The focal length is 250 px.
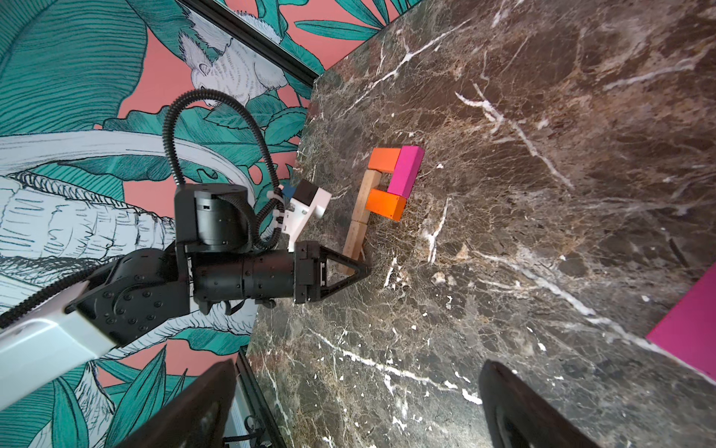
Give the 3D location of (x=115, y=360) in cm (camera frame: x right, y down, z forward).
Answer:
(-51.4, 26.1, 53.7)

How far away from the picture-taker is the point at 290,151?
711mm

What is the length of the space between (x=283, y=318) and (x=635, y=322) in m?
0.509

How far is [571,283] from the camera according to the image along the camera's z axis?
0.603ft

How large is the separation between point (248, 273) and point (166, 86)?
50.5 centimetres

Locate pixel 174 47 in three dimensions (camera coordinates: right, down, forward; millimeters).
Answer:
(-388, -368, 540)

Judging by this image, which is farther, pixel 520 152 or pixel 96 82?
pixel 96 82

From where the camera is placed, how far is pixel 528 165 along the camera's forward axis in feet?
0.731

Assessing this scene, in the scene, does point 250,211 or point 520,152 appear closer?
point 520,152

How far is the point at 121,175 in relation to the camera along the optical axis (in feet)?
1.665

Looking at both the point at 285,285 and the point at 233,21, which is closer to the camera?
the point at 285,285

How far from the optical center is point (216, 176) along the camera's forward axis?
0.609m

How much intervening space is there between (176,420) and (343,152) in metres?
0.453

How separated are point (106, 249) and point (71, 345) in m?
0.397

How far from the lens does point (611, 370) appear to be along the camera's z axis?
160 mm

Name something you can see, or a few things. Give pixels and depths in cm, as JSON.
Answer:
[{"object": "magenta block", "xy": [404, 171], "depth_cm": 31.9}, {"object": "counter", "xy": [542, 117], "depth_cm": 22.2}]

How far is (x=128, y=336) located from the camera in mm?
235

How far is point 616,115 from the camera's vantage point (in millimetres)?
184
